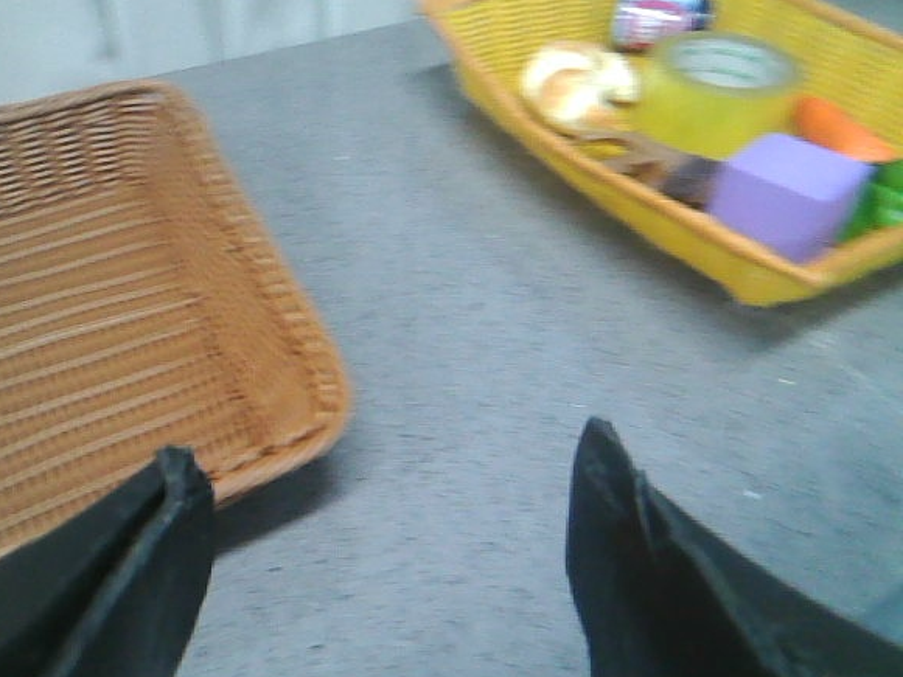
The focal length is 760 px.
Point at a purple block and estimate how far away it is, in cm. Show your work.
Position in the image: (787, 191)
Edges: (728, 160), (844, 220)
Size in the image = √((844 − 728)² + (220 − 160)²) = 131 px
Real size ≈ 7.3 cm
Depth = focal length × real size / size in the image = 760 × 7.3 / 131 = 42.4 cm
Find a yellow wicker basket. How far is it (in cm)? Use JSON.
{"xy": [849, 56], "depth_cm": 58.3}
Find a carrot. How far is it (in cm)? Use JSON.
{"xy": [821, 121], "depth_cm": 54.7}
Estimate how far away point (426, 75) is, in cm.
67.5
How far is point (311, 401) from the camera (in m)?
0.33
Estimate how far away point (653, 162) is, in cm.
50.0
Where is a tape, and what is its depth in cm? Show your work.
Position in the image: (718, 90)
Edges: (642, 75), (790, 112)
Size in the image = √((790 − 642)² + (112 − 75)²) = 153 px
Real size ≈ 10.5 cm
Depth = focal length × real size / size in the image = 760 × 10.5 / 153 = 52.2 cm
